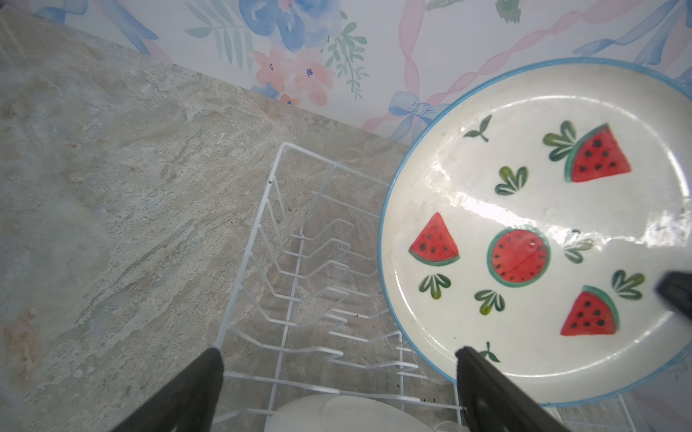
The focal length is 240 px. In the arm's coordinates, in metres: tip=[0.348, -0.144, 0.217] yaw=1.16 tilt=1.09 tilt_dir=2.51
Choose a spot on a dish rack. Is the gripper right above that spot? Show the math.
Dish rack: at (311, 336)
Where the gripper would land: (264, 380)
Offset right in the image ≈ 0.049 m
Offset up in the image ≈ 0.042 m
Image right, in the arm's axes = (cos(yaw), sin(yaw)) = (cos(1.16), sin(1.16)) = (0.399, 0.917)
Image up, in the arm's axes = (-sin(yaw), cos(yaw)) = (-0.917, 0.399)
Move = offset right · image right + offset up · image up = 0.049 · (0.399, 0.917) + 0.042 · (-0.917, 0.399) = (-0.019, 0.062) m
New position = tip + move = (0.348, -0.144) + (-0.019, 0.062) = (0.329, -0.082) m
Distance to move = √((-0.019)² + 0.062²) = 0.065 m
Lined up (within 0.02 m)? 0.065 ≥ 0.02, so no
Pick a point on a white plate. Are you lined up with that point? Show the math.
White plate: at (589, 189)
Where the gripper would land: (264, 380)
Offset right in the image ≈ 0.152 m
Offset up in the image ≈ 0.089 m
Image right, in the arm's axes = (cos(yaw), sin(yaw)) = (cos(1.16), sin(1.16)) = (0.399, 0.917)
Image up, in the arm's axes = (-sin(yaw), cos(yaw)) = (-0.917, 0.399)
Move = offset right · image right + offset up · image up = 0.152 · (0.399, 0.917) + 0.089 · (-0.917, 0.399) = (-0.021, 0.175) m
New position = tip + move = (0.348, -0.144) + (-0.021, 0.175) = (0.327, 0.031) m
Distance to move = √((-0.021)² + 0.175²) = 0.176 m
Lined up (within 0.02 m)? 0.176 ≥ 0.02, so no
